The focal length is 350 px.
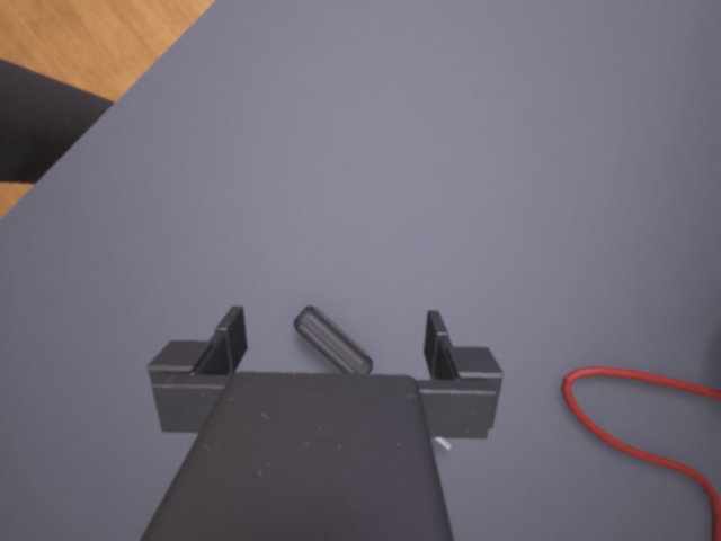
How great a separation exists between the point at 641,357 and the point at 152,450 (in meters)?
0.38

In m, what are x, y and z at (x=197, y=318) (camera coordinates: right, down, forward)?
(-0.121, 0.036, 0.260)

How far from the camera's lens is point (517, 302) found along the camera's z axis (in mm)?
244

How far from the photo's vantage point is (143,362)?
0.27 meters

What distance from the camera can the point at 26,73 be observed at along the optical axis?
0.25m

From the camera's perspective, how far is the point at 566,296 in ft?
0.79

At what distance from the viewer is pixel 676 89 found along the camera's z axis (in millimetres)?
213

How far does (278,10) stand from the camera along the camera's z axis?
21.7 cm

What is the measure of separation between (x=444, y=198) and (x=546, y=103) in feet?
0.28

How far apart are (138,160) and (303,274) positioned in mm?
138

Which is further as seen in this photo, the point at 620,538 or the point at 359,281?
the point at 620,538

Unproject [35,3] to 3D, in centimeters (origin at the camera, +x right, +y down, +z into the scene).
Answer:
(-79.6, -65.3, 85.2)

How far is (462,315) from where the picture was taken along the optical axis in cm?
24.8

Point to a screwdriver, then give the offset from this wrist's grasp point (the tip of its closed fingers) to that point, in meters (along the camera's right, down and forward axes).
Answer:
(336, 345), offset (-0.005, 0.024, 0.077)

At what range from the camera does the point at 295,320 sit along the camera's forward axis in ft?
0.78

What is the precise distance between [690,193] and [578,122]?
86mm

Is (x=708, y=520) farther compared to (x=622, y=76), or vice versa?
(x=708, y=520)
